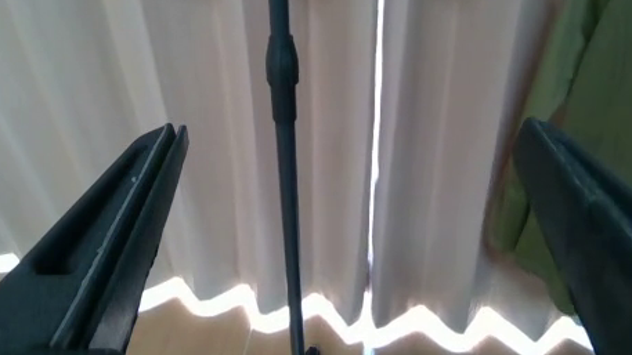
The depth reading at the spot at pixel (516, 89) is 640 millimeters.
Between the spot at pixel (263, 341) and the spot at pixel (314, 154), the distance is 507 millimeters.
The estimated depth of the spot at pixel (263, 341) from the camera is 1050 millimeters.
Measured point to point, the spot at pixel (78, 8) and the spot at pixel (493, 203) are 761 millimeters apart.
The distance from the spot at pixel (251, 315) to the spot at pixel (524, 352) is 616 millimeters.
